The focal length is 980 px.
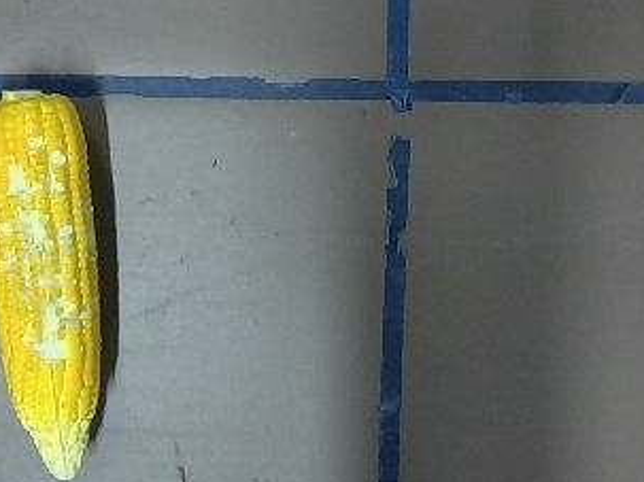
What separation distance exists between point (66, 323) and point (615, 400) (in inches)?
10.48

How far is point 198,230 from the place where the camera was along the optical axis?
0.471m

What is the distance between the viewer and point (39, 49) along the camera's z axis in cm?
44.8

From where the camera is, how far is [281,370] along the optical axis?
0.490m

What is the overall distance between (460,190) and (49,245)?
19.1 centimetres

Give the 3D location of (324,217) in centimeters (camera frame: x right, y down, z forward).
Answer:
(0.1, -1.1, 47.1)

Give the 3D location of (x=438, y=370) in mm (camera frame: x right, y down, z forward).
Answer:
(57, 63, 491)

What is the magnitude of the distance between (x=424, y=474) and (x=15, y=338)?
0.211 metres

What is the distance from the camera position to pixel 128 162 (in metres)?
0.462

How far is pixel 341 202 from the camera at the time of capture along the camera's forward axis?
0.470 m

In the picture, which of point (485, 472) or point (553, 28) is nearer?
point (553, 28)

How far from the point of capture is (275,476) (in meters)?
0.503

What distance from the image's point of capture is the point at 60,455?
463 millimetres

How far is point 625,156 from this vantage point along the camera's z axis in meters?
0.467

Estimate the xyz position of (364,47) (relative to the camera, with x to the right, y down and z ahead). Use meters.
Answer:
(0.020, -0.090, 0.451)

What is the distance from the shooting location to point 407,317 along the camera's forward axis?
0.484m

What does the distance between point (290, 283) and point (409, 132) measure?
0.093 meters

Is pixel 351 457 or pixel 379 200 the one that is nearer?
pixel 379 200

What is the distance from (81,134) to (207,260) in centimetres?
8.7

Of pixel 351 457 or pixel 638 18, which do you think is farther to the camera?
pixel 351 457

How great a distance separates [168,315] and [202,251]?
0.119 ft
